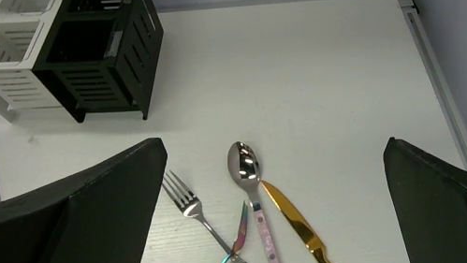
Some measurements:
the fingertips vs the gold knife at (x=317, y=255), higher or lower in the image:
Higher.
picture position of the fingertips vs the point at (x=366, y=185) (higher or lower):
Higher.
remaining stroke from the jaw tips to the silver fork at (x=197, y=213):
11.2 centimeters.
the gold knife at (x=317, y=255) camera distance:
43.8 centimeters.
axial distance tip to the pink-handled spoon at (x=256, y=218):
10.3 centimeters.
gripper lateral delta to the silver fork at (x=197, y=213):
9.7 centimeters left.
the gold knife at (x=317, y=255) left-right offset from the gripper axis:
5.4 centimeters right.
